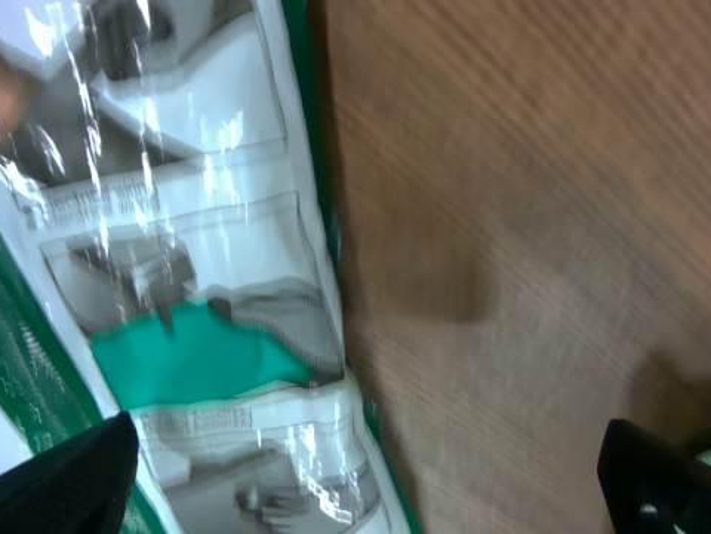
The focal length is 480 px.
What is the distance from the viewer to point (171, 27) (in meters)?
0.090

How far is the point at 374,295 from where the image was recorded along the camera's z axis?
0.375 feet

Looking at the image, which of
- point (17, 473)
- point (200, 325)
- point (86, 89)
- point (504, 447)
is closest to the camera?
point (17, 473)

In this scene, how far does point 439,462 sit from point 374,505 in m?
0.023

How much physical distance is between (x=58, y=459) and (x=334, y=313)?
6.0cm

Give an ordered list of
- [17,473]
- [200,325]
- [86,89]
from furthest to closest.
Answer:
[200,325]
[86,89]
[17,473]

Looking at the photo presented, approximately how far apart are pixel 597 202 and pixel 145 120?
100 mm

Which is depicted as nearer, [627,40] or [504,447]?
[627,40]

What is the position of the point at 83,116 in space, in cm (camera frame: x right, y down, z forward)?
(-5.3, -3.0, 9.5)

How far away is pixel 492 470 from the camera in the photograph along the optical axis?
5.44 inches

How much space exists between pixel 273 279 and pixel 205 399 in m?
0.037

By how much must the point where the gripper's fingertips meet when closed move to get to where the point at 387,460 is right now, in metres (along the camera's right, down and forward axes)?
(0.007, 0.019, 0.039)

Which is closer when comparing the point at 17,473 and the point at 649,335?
the point at 17,473

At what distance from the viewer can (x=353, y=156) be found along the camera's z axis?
0.102 m

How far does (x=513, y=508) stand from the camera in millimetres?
145

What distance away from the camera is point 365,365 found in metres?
0.121

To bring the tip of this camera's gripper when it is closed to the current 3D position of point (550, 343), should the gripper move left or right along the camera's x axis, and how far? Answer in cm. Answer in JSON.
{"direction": "right", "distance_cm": 4.8}

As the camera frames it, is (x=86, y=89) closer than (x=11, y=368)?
Yes

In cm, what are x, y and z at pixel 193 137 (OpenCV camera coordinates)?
(-3.3, -2.6, 9.8)

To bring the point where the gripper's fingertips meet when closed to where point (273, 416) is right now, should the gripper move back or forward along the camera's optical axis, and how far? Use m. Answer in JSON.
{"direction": "forward", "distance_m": 0.030}

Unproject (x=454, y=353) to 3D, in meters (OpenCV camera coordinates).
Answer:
(0.025, 0.022, 0.122)

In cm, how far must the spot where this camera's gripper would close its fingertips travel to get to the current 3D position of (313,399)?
3.2

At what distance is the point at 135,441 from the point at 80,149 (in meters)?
0.060

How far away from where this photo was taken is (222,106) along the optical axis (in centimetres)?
9.6

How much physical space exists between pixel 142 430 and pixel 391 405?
6.4 centimetres

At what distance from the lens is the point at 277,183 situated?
103 mm

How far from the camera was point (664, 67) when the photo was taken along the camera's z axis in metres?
0.099
